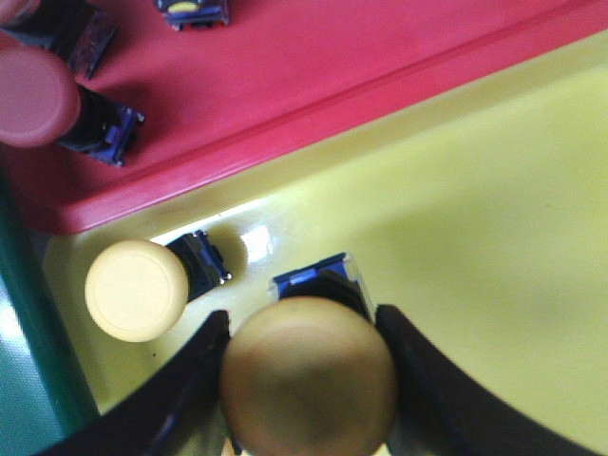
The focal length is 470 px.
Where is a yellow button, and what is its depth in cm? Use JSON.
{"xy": [309, 375], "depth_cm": 8.7}
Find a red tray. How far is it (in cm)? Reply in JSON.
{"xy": [313, 85], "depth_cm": 25.0}
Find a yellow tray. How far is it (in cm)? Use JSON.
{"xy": [494, 247], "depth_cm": 24.8}
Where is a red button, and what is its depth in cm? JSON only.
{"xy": [38, 95], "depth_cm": 17.8}
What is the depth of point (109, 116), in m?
0.219
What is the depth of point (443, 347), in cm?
24.8
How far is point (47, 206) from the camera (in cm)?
22.4
